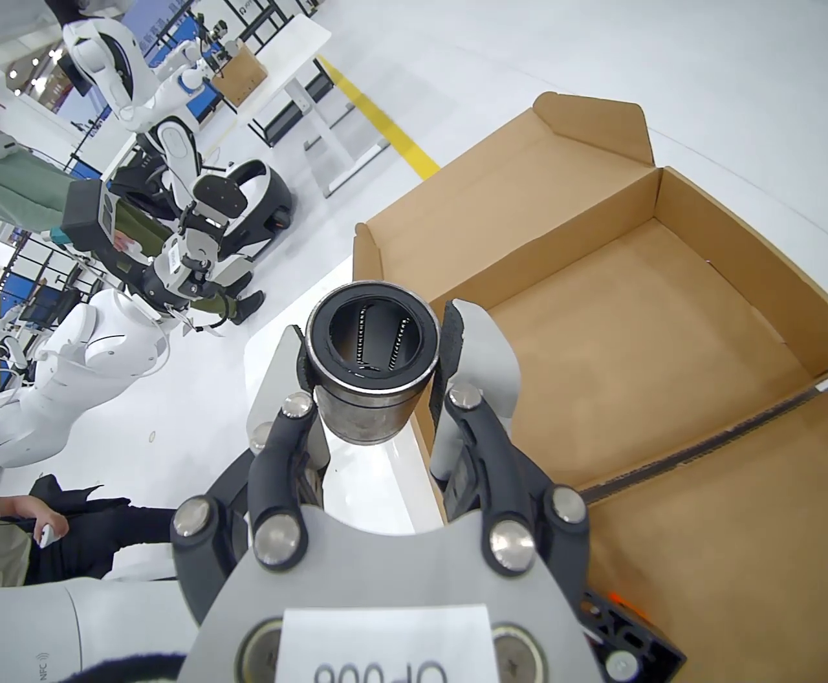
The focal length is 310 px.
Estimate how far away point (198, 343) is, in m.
1.970
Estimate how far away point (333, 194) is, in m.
1.802
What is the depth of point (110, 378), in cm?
38.3
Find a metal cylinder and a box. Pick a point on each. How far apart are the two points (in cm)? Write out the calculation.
Metal cylinder: pixel (372, 337), depth ≈ 13.6 cm
Box: pixel (242, 74), depth ≈ 151.1 cm
Gap in the image plane ≈ 154.2 cm
Depth gap = 151.1 − 13.6 = 137.5 cm
Straight-line distance = √(gap in the image plane² + depth gap²) = √(154.2² + 137.5²) = 206.6 cm
